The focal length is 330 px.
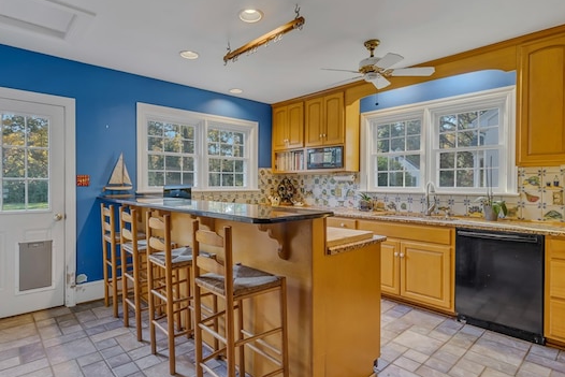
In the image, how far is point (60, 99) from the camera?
3.19 meters

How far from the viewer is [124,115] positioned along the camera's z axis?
3661mm

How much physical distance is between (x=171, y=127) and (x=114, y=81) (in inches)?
33.8

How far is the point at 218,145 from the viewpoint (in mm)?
4725

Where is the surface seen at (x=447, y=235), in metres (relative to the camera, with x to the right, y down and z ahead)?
(1.54, 0.44, 3.25)

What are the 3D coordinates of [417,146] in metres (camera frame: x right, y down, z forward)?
(1.64, -0.52, 4.23)

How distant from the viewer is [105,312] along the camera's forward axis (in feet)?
10.3

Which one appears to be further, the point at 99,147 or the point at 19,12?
the point at 99,147

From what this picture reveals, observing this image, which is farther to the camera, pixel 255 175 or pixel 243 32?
pixel 255 175

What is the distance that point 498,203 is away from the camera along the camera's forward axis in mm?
3463

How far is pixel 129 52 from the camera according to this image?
123 inches

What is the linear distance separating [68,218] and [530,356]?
4182 millimetres

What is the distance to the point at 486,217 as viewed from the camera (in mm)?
3459

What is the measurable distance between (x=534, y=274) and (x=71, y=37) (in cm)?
433

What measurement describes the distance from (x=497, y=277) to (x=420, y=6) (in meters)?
2.28

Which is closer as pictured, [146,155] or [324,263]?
[324,263]

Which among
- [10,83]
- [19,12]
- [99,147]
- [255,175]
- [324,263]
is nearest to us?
[324,263]

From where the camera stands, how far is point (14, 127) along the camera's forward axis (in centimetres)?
297

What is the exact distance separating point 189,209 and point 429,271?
99.5 inches

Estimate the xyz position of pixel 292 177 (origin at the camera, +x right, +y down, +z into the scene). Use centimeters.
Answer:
(15, -18, 557)

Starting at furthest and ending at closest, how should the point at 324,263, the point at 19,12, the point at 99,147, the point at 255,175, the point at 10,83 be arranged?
the point at 255,175 > the point at 99,147 > the point at 10,83 > the point at 19,12 > the point at 324,263

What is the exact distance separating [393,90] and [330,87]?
0.79 m

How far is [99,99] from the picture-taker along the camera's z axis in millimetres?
3473
